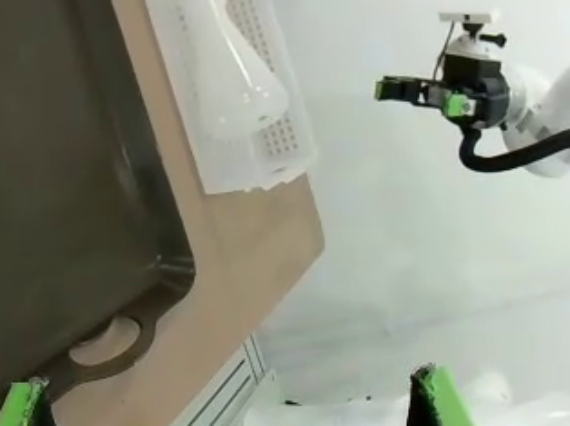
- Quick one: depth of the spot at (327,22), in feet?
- That's 5.1 feet.
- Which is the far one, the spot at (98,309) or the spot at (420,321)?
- The spot at (420,321) is more distant.
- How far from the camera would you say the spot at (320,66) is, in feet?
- About 5.3 feet.
